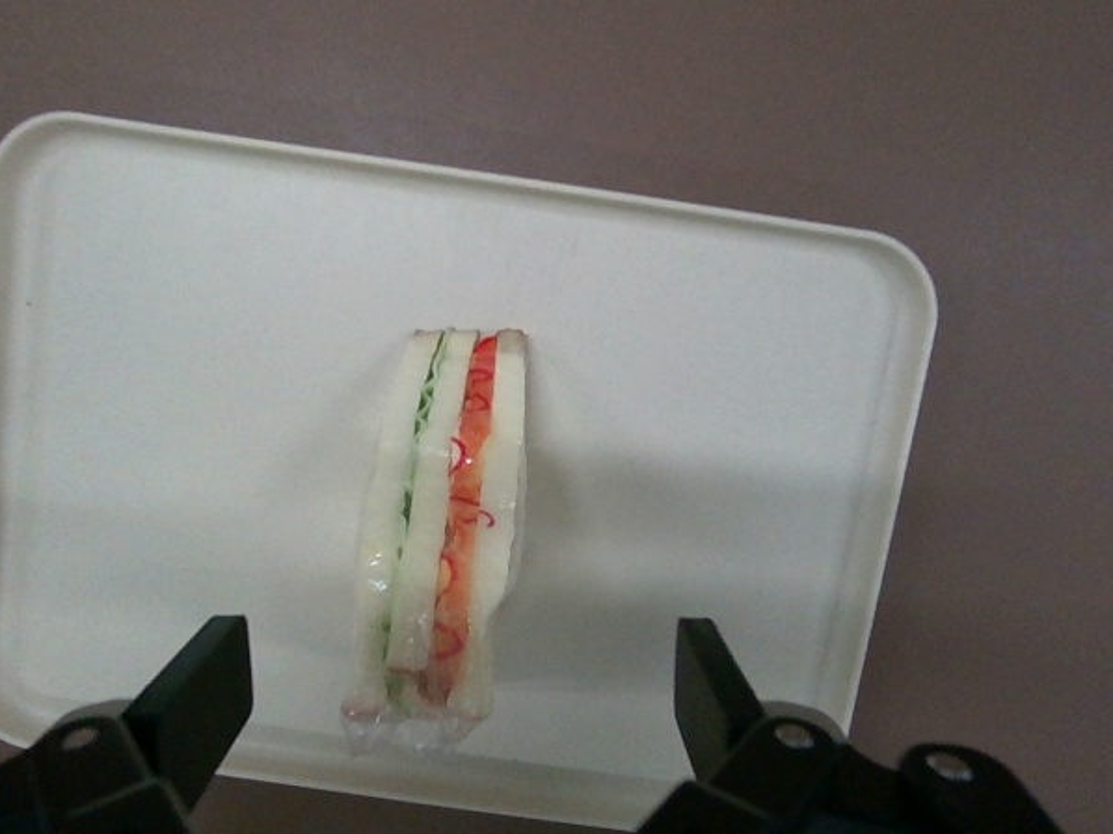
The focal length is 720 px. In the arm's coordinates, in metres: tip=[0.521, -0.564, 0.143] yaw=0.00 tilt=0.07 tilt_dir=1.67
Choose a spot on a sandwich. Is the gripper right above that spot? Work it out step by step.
Sandwich: at (445, 520)
Where the gripper would land: (485, 539)
Error right in the picture: about -0.013 m
Error up in the picture: about 0.007 m
Picture right, in the arm's axes = (cos(yaw), sin(yaw)) = (cos(0.00), sin(0.00)) = (1.000, 0.000)
Picture up, in the arm's axes = (-sin(yaw), cos(yaw)) = (0.000, 1.000)
Move = error right * picture right + error up * picture up = -0.013 * (1.000, 0.000) + 0.007 * (0.000, 1.000) = (-0.013, 0.007) m
Goal = tip + move = (0.521, -0.564) + (-0.013, 0.007) = (0.508, -0.557) m
Distance to move = sqrt((-0.013)^2 + 0.007^2) = 0.015 m
Lined up (within 0.02 m)? 0.015 < 0.02, so yes
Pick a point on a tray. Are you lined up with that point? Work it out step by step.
Tray: at (166, 352)
Where the gripper would land: (485, 539)
Error right in the picture: about -0.133 m
Error up in the picture: about 0.060 m
Picture right, in the arm's axes = (cos(yaw), sin(yaw)) = (cos(0.00), sin(0.00)) = (1.000, 0.000)
Picture up, in the arm's axes = (-sin(yaw), cos(yaw)) = (0.000, 1.000)
Move = error right * picture right + error up * picture up = -0.133 * (1.000, 0.000) + 0.060 * (0.000, 1.000) = (-0.133, 0.060) m
Goal = tip + move = (0.521, -0.564) + (-0.133, 0.060) = (0.388, -0.504) m
Distance to move = sqrt((-0.133)^2 + 0.060^2) = 0.146 m
Lined up (within 0.02 m)? 0.146 >= 0.02, so no
